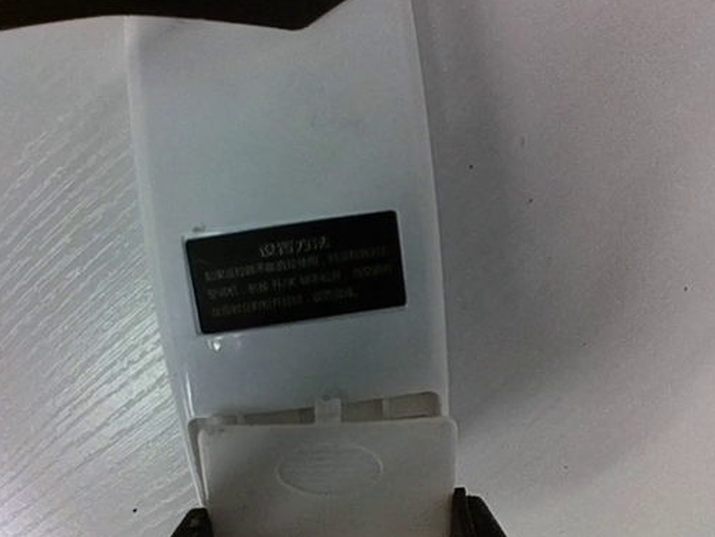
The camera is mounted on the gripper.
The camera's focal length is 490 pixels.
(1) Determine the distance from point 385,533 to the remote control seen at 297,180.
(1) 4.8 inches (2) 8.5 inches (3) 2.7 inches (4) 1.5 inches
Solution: 3
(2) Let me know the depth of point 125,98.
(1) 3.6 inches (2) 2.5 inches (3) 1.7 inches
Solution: 1
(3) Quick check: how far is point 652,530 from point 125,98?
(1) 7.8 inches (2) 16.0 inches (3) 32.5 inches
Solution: 1
